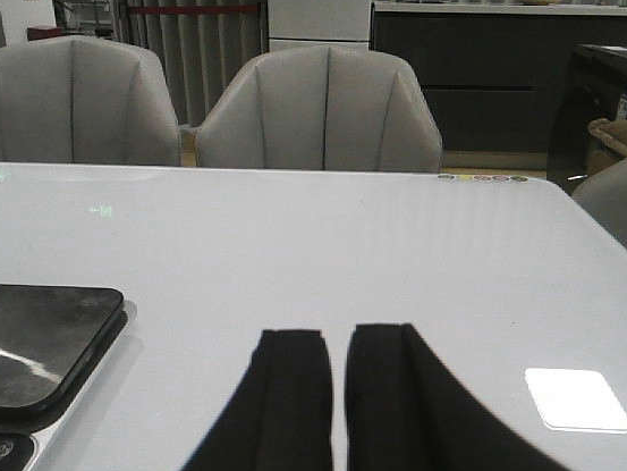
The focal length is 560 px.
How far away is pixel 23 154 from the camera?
1.158 meters

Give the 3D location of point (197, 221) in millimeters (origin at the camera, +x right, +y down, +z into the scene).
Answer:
(-143, -17, 694)

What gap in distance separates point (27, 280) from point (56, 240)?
95 mm

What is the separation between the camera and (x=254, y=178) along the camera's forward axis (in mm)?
846

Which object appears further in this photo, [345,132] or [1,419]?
[345,132]

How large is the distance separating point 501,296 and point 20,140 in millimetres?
1022

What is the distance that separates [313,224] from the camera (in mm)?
689

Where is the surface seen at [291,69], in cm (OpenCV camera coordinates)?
(-4.4, -34.2, 114.3)

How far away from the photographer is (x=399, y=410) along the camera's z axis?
0.093 metres

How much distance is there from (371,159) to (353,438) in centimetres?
105.9

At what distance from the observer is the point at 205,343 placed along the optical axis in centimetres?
46.0

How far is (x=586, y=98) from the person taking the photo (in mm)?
1874

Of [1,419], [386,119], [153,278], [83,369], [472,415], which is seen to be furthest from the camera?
[386,119]

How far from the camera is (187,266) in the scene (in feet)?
1.922

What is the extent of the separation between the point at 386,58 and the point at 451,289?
0.712m

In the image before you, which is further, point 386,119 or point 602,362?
point 386,119

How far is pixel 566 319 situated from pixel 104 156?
96.7 cm

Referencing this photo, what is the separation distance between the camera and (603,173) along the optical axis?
76.1 cm

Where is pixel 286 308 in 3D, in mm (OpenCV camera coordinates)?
(-25, 66, 511)

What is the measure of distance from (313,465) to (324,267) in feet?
1.666

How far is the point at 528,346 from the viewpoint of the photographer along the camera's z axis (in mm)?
460

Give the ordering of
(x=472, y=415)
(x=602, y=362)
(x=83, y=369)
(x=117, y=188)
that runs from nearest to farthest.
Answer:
1. (x=472, y=415)
2. (x=83, y=369)
3. (x=602, y=362)
4. (x=117, y=188)

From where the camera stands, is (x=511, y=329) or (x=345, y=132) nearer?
(x=511, y=329)
